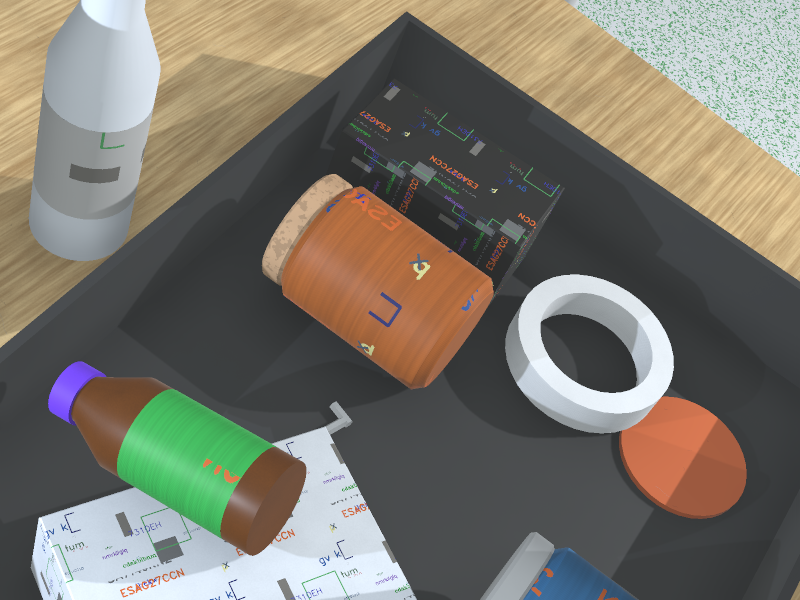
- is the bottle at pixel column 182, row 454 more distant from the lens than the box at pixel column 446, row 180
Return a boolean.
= false
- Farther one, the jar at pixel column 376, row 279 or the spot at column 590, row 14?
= spot at column 590, row 14
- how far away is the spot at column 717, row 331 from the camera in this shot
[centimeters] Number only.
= 92.4
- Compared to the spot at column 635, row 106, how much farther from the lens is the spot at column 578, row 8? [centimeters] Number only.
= 149.3
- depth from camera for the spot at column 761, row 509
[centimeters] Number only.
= 84.4
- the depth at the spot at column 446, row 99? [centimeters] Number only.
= 93.6
